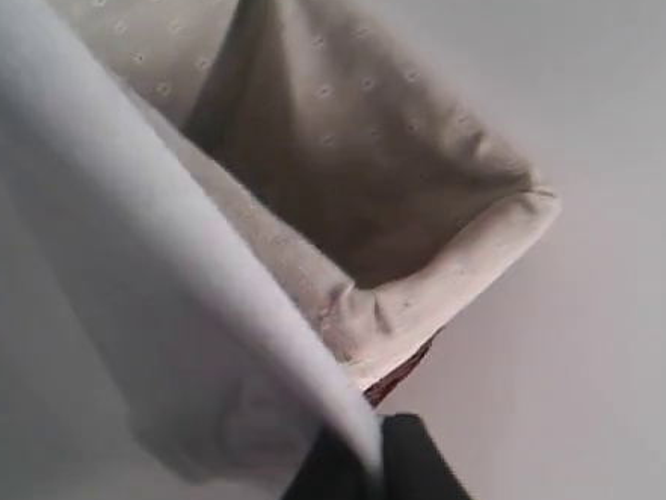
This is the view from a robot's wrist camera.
sensor-to-point at 124,47 distance:
19.6 in
closer to viewer the point at 592,218 vs the point at 405,466:
the point at 405,466
range to the point at 562,375:
20.8 in
real distance the point at 556,441 to the point at 592,218:
7.2 in
Distance (the point at 505,478, the point at 562,375):
4.7 in
the point at 505,478 depth:
23.5 in
